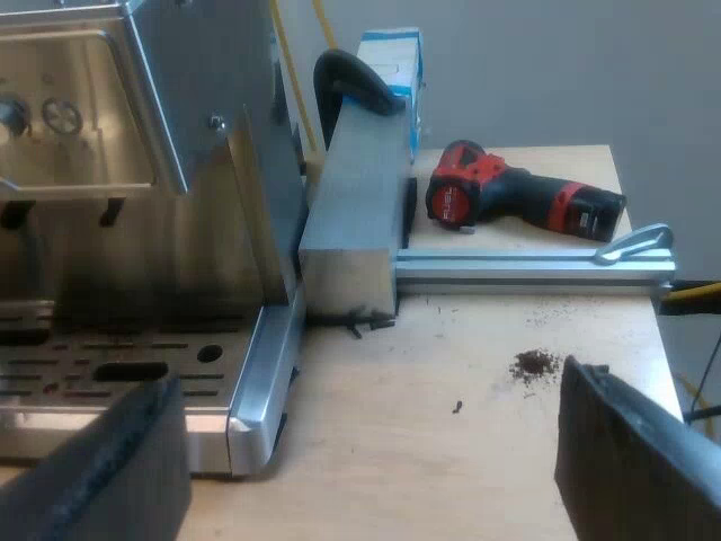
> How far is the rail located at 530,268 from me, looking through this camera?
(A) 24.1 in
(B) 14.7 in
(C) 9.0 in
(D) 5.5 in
A
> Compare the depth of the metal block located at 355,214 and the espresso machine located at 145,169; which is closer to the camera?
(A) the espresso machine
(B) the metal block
A
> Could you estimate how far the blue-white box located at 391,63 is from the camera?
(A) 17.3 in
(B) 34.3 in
B
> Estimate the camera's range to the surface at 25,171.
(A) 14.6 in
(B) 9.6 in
A
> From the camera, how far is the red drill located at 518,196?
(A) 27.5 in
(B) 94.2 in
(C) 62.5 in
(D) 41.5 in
A
